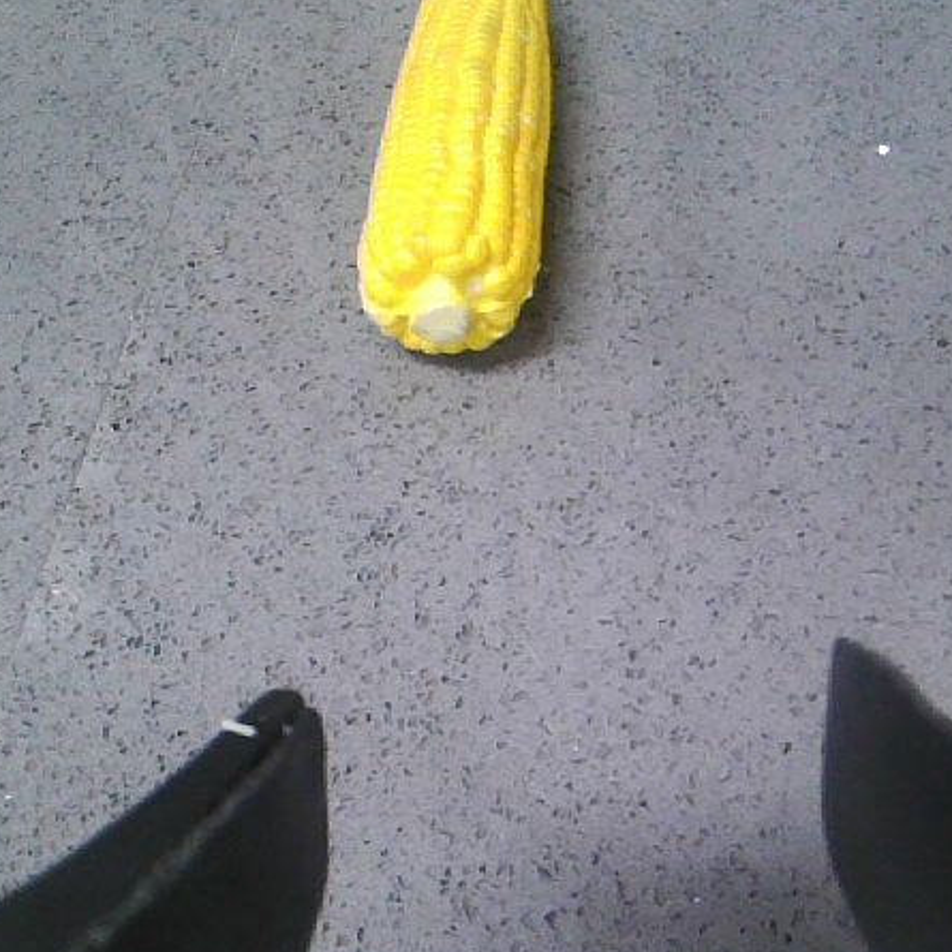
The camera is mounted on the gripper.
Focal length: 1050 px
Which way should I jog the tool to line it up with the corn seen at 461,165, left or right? left
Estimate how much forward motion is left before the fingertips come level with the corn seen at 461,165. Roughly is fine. ~19 centimeters
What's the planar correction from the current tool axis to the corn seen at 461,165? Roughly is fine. 3 centimeters to the left, then 5 centimeters up
